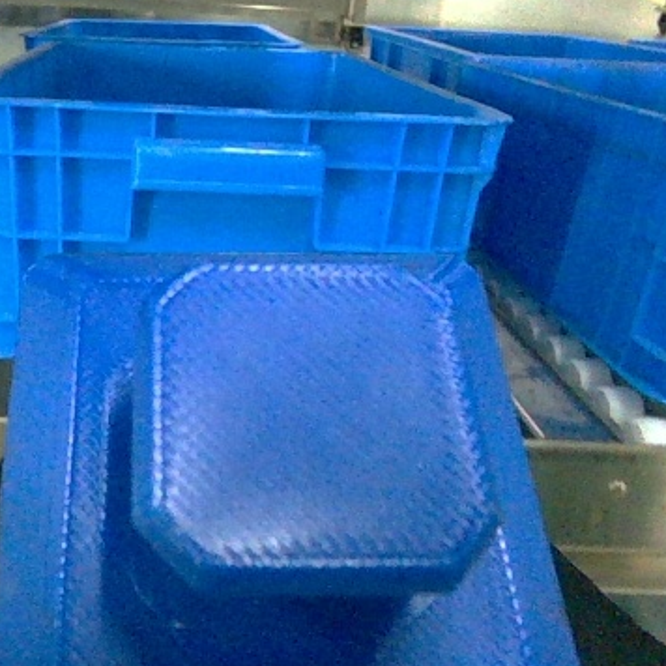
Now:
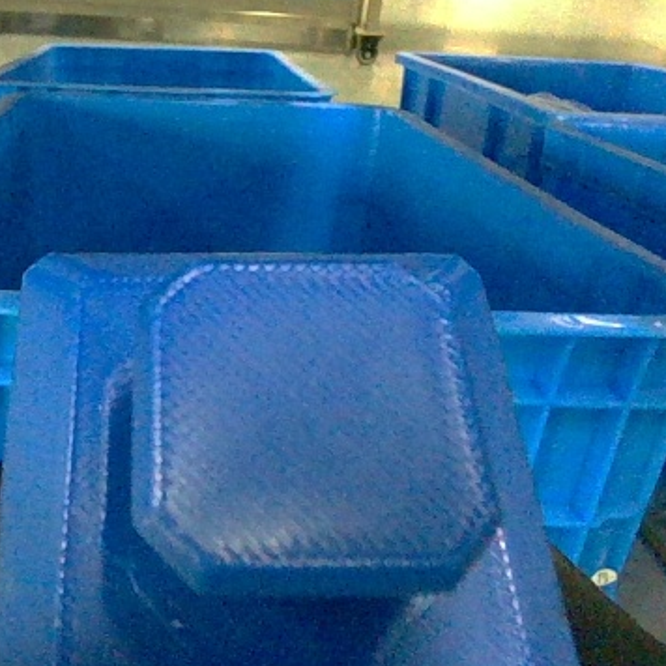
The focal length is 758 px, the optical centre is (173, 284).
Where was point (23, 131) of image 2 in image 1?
[60, 69]
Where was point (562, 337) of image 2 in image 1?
[397, 125]
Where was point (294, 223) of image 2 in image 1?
hidden
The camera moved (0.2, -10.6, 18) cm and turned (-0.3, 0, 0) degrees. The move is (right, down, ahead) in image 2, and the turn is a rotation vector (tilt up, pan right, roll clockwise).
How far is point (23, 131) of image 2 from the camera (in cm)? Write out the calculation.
In image 1: (60, 69)
Lens distortion: small
With the camera's turn undone = (60, 69) rotated by (0.3, 0, 0) degrees = (60, 65)
Disparity in y = 65 − 131 = -66 px
Pixels from centre = 65 − 284 = -219 px
Depth = (focal length × move down − pixels from centre × move ahead) / disparity = (758 × (-10.6) − (-219) × 18) / (-66) = (-8034.8 − (-3942)) / (-66) = -4092.8 / (-66) = 62.0 cm
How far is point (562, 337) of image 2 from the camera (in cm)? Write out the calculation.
In image 1: (397, 125)
Lens distortion: small
With the camera's turn undone = (397, 125) rotated by (0.3, 0, 0) degrees = (397, 121)
Disparity in y = 121 − 337 = -216 px
Pixels from centre = 121 − 284 = -163 px
Depth = (focal length × move down − pixels from centre × move ahead) / disparity = (758 × (-10.6) − (-163) × 18) / (-216) = (-8034.8 − (-2934)) / (-216) = -5100.8 / (-216) = 23.6 cm
